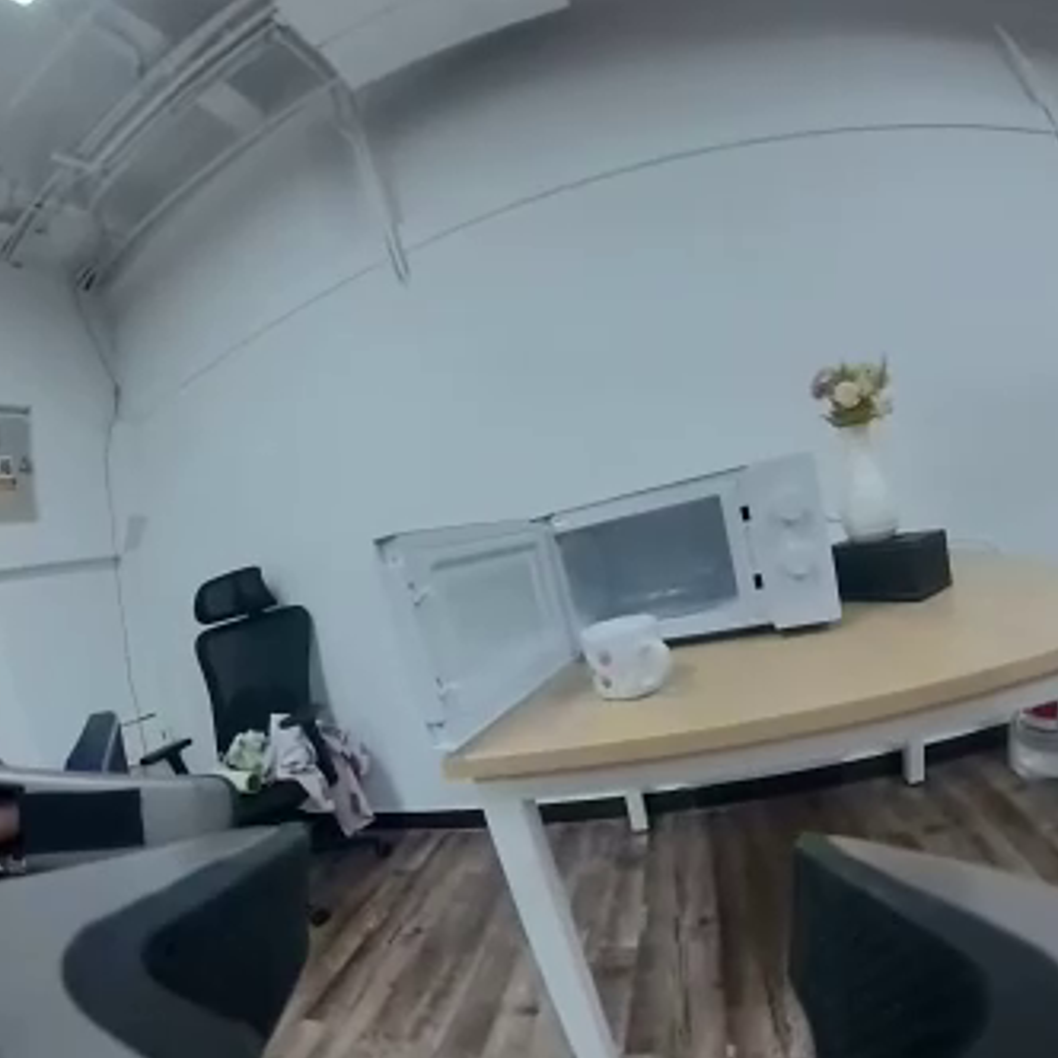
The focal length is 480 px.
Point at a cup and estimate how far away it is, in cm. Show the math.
Position in the image: (626, 654)
Opposite edges: (591, 666), (669, 647)
Size in the image = sqrt((669 - 591)^2 + (666 - 647)^2) = 80 px
Physical size ≈ 9.7 cm
Distance = focal length * physical size / size in the image = 480 * 9.7 / 80 = 58.2 cm
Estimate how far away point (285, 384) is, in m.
1.703
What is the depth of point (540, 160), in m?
1.367
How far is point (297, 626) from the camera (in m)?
1.789
